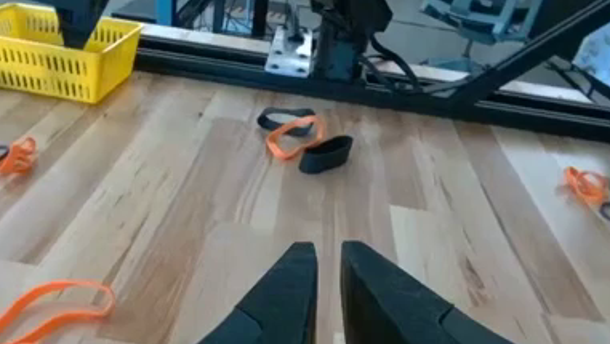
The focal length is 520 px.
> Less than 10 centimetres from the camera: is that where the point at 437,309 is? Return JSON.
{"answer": true}
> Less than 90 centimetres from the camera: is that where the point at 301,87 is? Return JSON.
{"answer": true}
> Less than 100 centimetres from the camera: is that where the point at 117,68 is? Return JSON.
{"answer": true}
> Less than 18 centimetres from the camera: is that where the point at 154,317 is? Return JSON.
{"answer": false}
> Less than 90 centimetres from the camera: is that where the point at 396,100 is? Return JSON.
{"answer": true}
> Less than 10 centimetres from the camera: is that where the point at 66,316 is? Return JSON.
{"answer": false}
